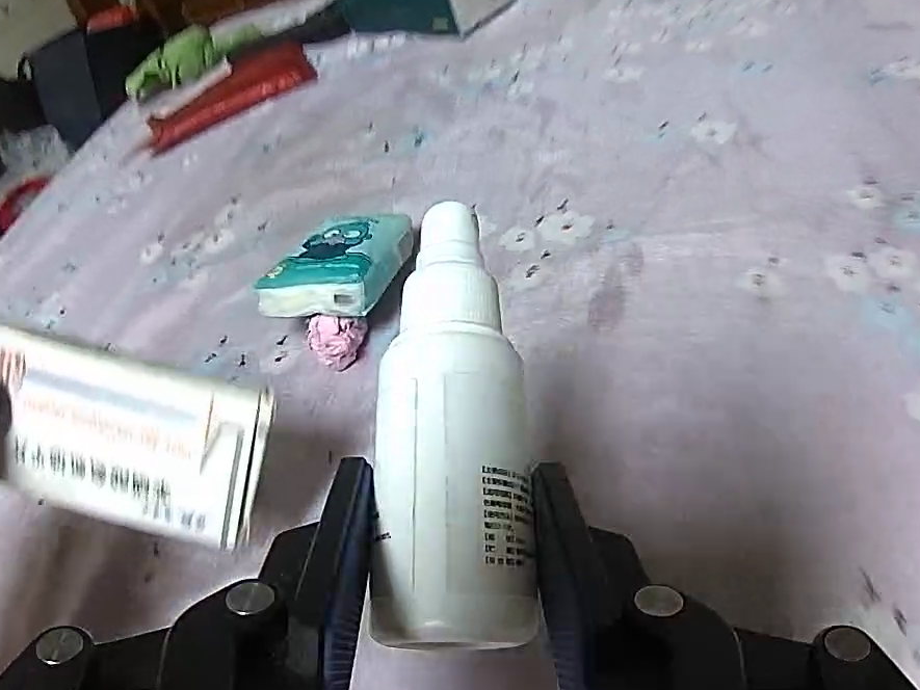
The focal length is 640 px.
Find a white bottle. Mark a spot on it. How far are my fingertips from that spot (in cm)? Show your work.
Where the fingertips would meet: pixel (450, 487), depth ≈ 12.9 cm
White bottle: pixel (453, 417), depth ≈ 11.0 cm
Forward = object depth - fingertip depth = 11.0 - 12.9 = -1.9 cm
Right of the fingertips ≈ 0.0 cm
Down from the fingertips ≈ -1.8 cm
Straight-line distance = √(forward² + right² + down²) = √((-1.9)² + 0.0² + (-1.8)²) = 2.6 cm
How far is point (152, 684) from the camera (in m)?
0.06
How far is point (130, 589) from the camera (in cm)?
22.6
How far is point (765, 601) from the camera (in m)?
0.16
